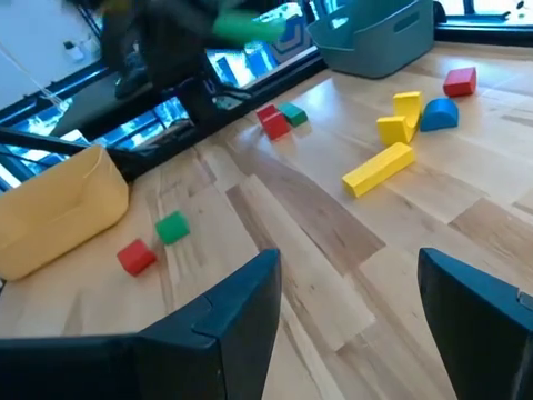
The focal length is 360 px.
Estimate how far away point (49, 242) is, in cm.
46.6
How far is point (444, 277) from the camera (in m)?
0.087
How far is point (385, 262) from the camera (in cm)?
27.2
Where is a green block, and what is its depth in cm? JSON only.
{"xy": [171, 227], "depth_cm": 40.4}
